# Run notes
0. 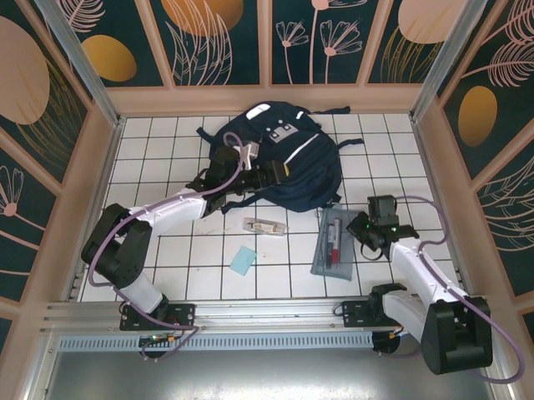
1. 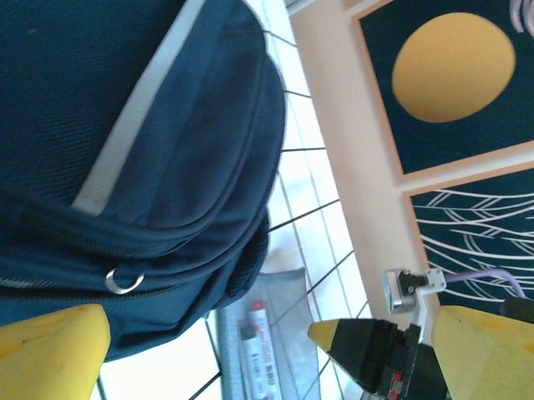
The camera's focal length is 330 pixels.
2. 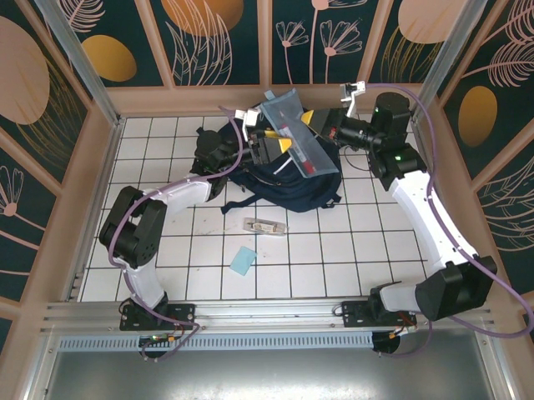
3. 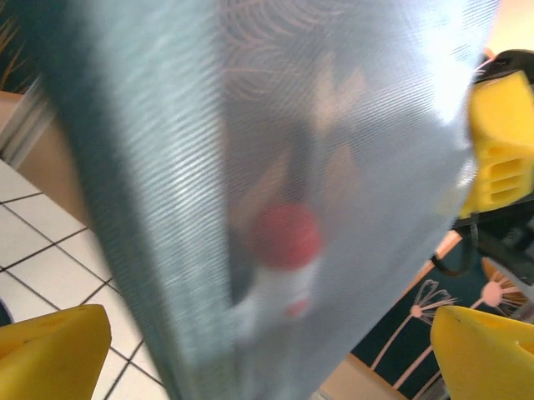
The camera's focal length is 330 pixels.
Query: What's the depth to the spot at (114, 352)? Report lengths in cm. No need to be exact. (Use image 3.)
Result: 44cm
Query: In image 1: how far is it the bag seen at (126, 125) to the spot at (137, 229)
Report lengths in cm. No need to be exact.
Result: 5cm
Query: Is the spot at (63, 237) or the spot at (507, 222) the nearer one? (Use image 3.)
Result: the spot at (507, 222)
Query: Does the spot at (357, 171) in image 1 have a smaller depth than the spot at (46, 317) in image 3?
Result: no
